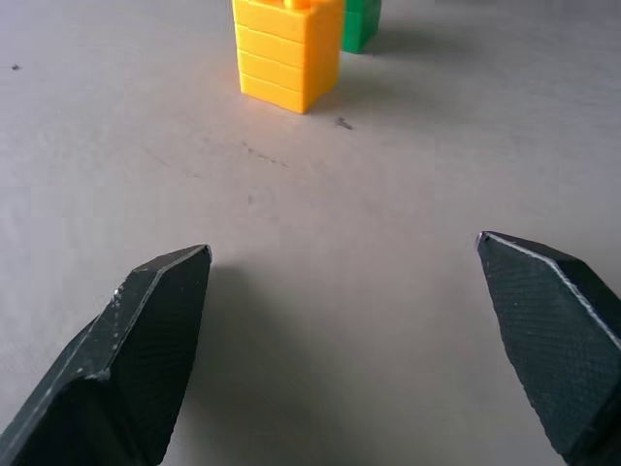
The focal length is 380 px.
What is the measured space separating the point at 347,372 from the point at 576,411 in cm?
4.4

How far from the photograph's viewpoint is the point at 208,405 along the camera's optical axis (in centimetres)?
8.1

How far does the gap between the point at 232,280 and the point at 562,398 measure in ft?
0.254

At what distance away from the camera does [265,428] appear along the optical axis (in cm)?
7.9

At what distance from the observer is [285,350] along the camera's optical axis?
3.58 inches

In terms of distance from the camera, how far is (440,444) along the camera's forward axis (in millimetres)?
79

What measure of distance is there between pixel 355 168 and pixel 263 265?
5.2cm

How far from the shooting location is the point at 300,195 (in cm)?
12.6

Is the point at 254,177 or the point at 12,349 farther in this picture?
the point at 254,177

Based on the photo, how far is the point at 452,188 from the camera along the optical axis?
130mm

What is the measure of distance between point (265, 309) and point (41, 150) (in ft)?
0.344

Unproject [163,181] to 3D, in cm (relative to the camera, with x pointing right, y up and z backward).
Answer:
(-4.9, 1.8, -12.8)

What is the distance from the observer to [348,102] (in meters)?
0.163

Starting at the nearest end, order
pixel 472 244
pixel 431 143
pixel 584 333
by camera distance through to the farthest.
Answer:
pixel 584 333 < pixel 472 244 < pixel 431 143

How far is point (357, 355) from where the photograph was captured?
3.58 inches

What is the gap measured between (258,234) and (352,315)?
0.037m

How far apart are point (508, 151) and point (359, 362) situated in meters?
0.104

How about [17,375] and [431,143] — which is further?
[431,143]

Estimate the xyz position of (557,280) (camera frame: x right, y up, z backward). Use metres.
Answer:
(0.045, -0.008, -0.070)

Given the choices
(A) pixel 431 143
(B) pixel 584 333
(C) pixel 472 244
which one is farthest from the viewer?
(A) pixel 431 143

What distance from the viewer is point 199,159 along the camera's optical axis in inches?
5.35

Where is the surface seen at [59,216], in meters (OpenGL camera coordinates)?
(-0.076, 0.005, -0.115)

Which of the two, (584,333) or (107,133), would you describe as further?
(107,133)
